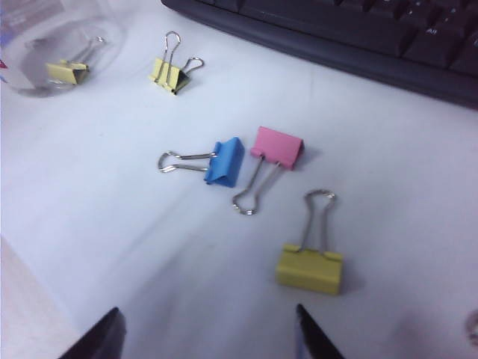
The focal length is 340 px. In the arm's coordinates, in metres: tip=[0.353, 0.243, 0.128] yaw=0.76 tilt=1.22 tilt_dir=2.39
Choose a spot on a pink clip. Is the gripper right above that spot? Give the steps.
Pink clip: at (279, 147)
Where the gripper would land: (240, 350)
Error right in the image: about 0.021 m
Error up in the image: about 0.093 m
Image right, in the arm's axes = (cos(yaw), sin(yaw)) = (cos(0.76), sin(0.76)) = (0.725, 0.689)
Image up, in the arm's axes = (-sin(yaw), cos(yaw)) = (-0.689, 0.725)
Move = error right * image right + error up * image up = 0.021 * (0.725, 0.689) + 0.093 * (-0.689, 0.725) = (-0.049, 0.082) m
Target = tip + move = (0.353, 0.243) + (-0.049, 0.082) = (0.304, 0.325) m
Length of the move = sqrt((-0.049)^2 + 0.082^2) = 0.096 m
Lined up (within 0.02 m)? 0.096 >= 0.02, so no
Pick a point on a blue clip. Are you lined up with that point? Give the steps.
Blue clip: at (226, 157)
Where the gripper would land: (240, 350)
Error right in the image: about -0.007 m
Error up in the image: about 0.090 m
Image right, in the arm's axes = (cos(yaw), sin(yaw)) = (cos(0.76), sin(0.76)) = (0.725, 0.689)
Image up, in the arm's axes = (-sin(yaw), cos(yaw)) = (-0.689, 0.725)
Move = error right * image right + error up * image up = -0.007 * (0.725, 0.689) + 0.090 * (-0.689, 0.725) = (-0.067, 0.060) m
Target = tip + move = (0.353, 0.243) + (-0.067, 0.060) = (0.286, 0.303) m
Length of the move = sqrt((-0.067)^2 + 0.060^2) = 0.090 m
Lined up (within 0.02 m)? 0.090 >= 0.02, so no
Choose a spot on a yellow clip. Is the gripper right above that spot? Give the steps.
Yellow clip: at (67, 71)
Where the gripper would land: (240, 350)
Error right in the image: about -0.127 m
Error up in the image: about 0.180 m
Image right, in the arm's axes = (cos(yaw), sin(yaw)) = (cos(0.76), sin(0.76)) = (0.725, 0.689)
Image up, in the arm's axes = (-sin(yaw), cos(yaw)) = (-0.689, 0.725)
Move = error right * image right + error up * image up = -0.127 * (0.725, 0.689) + 0.180 * (-0.689, 0.725) = (-0.216, 0.043) m
Target = tip + move = (0.353, 0.243) + (-0.216, 0.043) = (0.137, 0.286) m
Length of the move = sqrt((-0.216)^2 + 0.043^2) = 0.220 m
Lined up (within 0.02 m)? 0.220 >= 0.02, so no
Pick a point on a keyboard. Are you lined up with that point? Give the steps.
Keyboard: at (417, 45)
Where the gripper would land: (240, 350)
Error right in the image: about 0.098 m
Error up in the image: about 0.140 m
Image right, in the arm's axes = (cos(yaw), sin(yaw)) = (cos(0.76), sin(0.76)) = (0.725, 0.689)
Image up, in the arm's axes = (-sin(yaw), cos(yaw)) = (-0.689, 0.725)
Move = error right * image right + error up * image up = 0.098 * (0.725, 0.689) + 0.140 * (-0.689, 0.725) = (-0.025, 0.169) m
Target = tip + move = (0.353, 0.243) + (-0.025, 0.169) = (0.328, 0.412) m
Length of the move = sqrt((-0.025)^2 + 0.169^2) = 0.171 m
Lined up (within 0.02 m)? 0.171 >= 0.02, so no
